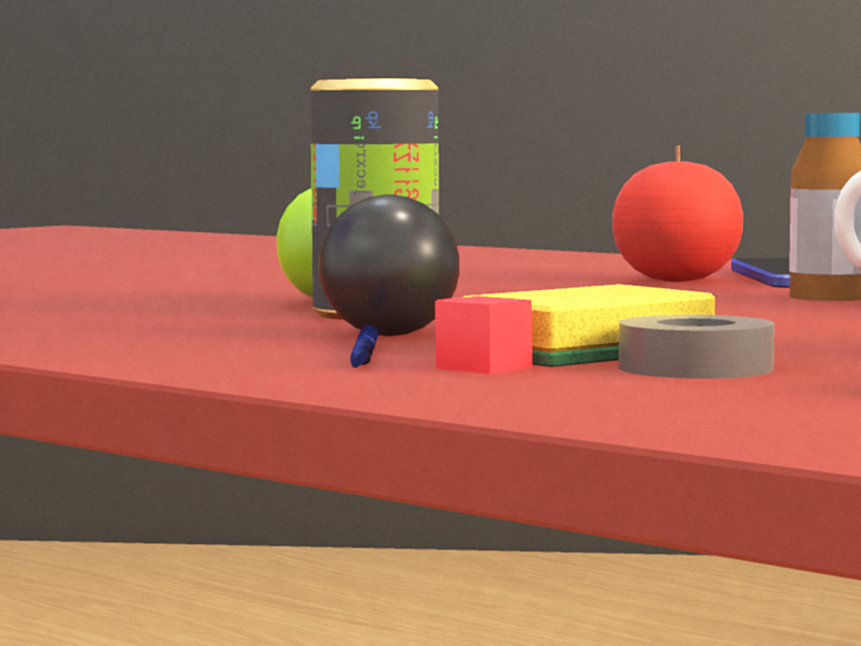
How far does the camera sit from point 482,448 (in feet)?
2.094

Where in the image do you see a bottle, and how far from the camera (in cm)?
(817, 209), 107.7 cm

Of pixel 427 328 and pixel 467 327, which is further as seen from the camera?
pixel 427 328

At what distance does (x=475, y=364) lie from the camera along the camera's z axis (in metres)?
0.778

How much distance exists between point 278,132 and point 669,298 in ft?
9.770

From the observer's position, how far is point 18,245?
160.3 centimetres

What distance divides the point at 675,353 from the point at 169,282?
1.765 feet

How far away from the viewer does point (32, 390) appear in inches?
31.38

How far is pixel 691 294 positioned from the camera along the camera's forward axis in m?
0.843

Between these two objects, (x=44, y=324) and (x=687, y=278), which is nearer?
(x=44, y=324)

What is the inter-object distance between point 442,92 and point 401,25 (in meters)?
0.151

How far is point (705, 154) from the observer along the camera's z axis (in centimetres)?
367.2

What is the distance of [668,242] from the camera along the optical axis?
3.861 ft

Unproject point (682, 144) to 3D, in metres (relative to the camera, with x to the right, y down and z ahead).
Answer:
(0.481, -0.341, 3.674)

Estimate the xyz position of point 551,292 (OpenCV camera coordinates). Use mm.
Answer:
(54, -14, 859)

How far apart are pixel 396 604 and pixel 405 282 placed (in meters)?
2.556

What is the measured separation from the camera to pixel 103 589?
3.502 meters

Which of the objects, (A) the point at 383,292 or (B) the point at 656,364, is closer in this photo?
(B) the point at 656,364
